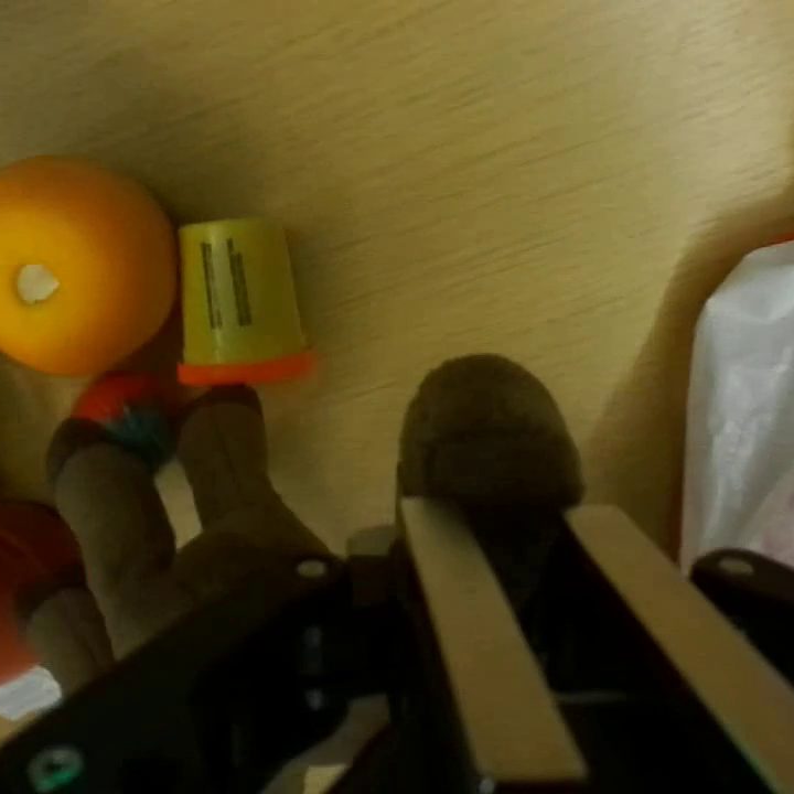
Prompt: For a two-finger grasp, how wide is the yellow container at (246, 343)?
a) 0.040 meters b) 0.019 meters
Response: a)

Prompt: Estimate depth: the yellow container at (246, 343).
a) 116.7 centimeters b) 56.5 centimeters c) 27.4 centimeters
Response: c)

